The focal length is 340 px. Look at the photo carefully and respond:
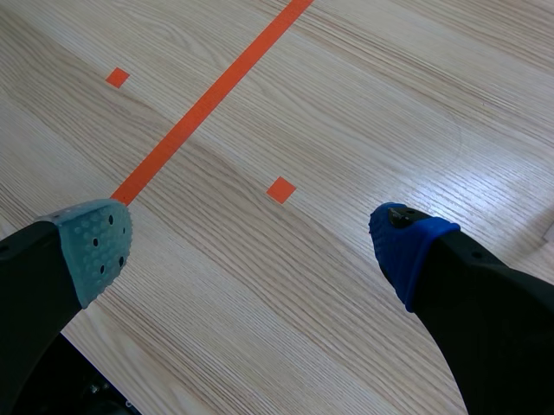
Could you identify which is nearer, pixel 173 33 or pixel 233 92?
pixel 233 92

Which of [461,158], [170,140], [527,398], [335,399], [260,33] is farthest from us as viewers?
[260,33]

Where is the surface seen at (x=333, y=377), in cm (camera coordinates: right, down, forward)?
(3.9, 13.1, 25.6)

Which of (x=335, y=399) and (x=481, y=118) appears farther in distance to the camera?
(x=481, y=118)

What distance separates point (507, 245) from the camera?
0.28 metres

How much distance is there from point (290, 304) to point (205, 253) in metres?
0.09

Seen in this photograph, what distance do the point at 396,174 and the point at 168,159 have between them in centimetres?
21.2

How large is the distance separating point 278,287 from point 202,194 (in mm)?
109

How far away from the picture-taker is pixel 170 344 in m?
0.27

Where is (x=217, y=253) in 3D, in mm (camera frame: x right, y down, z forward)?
(-56, 41, 293)

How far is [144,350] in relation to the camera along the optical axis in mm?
272

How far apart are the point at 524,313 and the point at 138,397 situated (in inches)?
11.29

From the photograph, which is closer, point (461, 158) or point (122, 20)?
point (461, 158)

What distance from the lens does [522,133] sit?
1.001 feet

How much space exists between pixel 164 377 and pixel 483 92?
381mm

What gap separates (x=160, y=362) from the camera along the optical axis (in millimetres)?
269

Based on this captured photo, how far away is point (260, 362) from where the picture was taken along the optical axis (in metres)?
0.26

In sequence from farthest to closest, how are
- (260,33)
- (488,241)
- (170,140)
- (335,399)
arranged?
1. (260,33)
2. (170,140)
3. (488,241)
4. (335,399)

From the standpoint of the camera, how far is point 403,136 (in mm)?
313

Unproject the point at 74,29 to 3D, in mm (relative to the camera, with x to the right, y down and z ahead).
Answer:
(-240, -203, 385)

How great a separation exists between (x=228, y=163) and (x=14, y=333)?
0.828 feet

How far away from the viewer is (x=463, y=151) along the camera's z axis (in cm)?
30.4

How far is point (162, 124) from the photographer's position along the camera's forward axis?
33.6 centimetres
